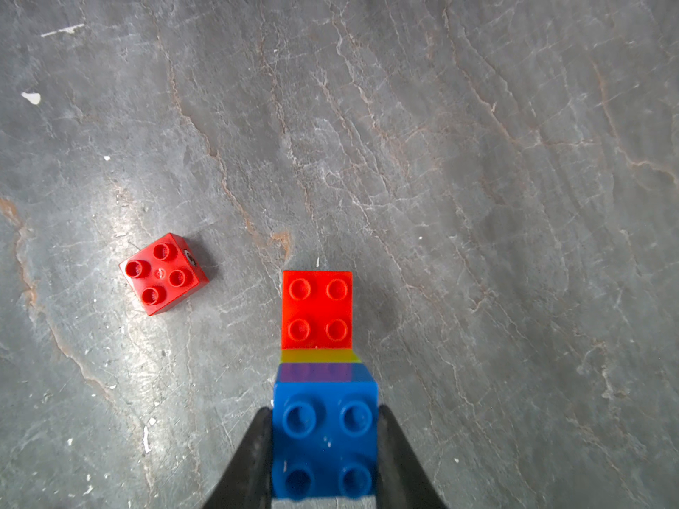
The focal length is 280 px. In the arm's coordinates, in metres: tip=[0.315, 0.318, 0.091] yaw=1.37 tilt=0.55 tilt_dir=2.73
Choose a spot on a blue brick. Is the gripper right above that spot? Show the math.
Blue brick: at (324, 419)
Spot straight below the gripper: (324, 415)
Error right in the picture ≈ -0.002 m
Error up in the picture ≈ 0.006 m
Picture right, in the arm's axes = (cos(yaw), sin(yaw)) = (cos(1.37), sin(1.37)) = (0.199, 0.980)
Picture up, in the arm's axes = (-sin(yaw), cos(yaw)) = (-0.980, 0.199)
Move = error right * picture right + error up * picture up = -0.002 * (0.199, 0.980) + 0.006 * (-0.980, 0.199) = (-0.006, -0.001) m
New position = tip + move = (0.315, 0.318) + (-0.006, -0.001) = (0.309, 0.317) m
Length of the move = sqrt((-0.006)^2 + (-0.001)^2) = 0.006 m
Lined up (within 0.02 m)? 0.006 < 0.02, so yes
